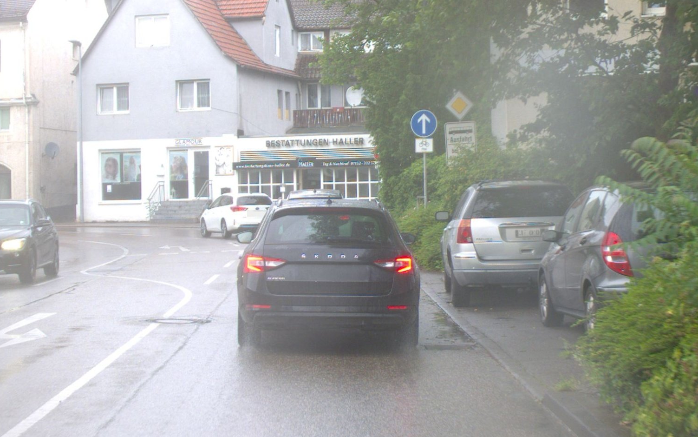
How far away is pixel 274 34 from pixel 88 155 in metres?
11.3

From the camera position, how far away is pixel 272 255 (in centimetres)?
1454

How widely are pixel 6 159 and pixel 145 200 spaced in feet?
24.8

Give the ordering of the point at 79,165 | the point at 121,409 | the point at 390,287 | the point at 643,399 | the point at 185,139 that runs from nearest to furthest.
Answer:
the point at 643,399
the point at 121,409
the point at 390,287
the point at 185,139
the point at 79,165

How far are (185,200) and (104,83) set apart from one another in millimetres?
6677

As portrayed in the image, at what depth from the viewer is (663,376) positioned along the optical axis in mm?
9310

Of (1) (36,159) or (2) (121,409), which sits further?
(1) (36,159)

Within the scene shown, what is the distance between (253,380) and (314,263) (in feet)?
4.89

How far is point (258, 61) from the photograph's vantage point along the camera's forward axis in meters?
68.9

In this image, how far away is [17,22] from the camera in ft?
237

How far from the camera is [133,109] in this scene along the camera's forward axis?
2791 inches

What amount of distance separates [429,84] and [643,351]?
3359 cm

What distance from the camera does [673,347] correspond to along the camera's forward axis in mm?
8907

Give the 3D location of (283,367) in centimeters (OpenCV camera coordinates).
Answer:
(-57, 129, 1389)

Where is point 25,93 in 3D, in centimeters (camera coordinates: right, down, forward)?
(-1475, -565, 7250)

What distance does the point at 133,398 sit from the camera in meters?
11.8

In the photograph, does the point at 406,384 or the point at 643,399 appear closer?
the point at 643,399

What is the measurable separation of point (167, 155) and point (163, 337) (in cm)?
5392

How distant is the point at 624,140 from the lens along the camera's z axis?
87.9 feet

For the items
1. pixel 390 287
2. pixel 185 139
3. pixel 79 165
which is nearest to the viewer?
pixel 390 287

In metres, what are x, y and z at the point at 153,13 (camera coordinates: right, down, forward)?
(-8.64, -9.04, 70.44)

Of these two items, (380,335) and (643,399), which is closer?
(643,399)

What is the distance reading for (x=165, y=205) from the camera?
70.1 metres
